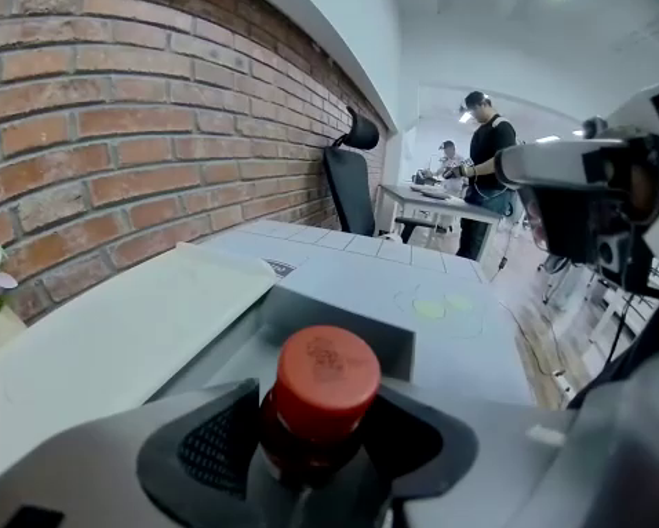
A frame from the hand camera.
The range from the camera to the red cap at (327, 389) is 5.9 cm.
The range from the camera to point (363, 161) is 119.1 cm.
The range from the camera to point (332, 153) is 85.7 cm.
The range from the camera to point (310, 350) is 7.0 cm.
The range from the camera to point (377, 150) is 204.4 cm.
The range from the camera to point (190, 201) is 39.5 cm.
